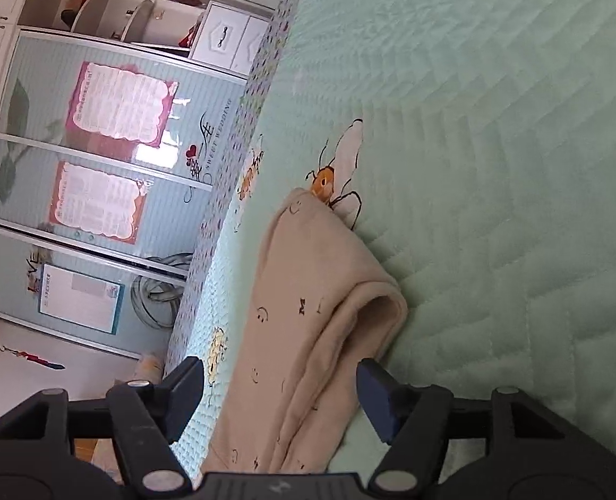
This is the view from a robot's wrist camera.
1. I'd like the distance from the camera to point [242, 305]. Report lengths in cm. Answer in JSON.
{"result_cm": 42.5}
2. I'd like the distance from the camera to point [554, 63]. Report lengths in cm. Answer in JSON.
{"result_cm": 9.9}
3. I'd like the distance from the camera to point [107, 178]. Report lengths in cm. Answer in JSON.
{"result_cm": 221.5}
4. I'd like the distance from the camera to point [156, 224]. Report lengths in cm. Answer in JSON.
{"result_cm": 239.7}
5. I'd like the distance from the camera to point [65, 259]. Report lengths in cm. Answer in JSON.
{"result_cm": 230.3}
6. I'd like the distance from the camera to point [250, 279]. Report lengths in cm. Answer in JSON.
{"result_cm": 43.0}
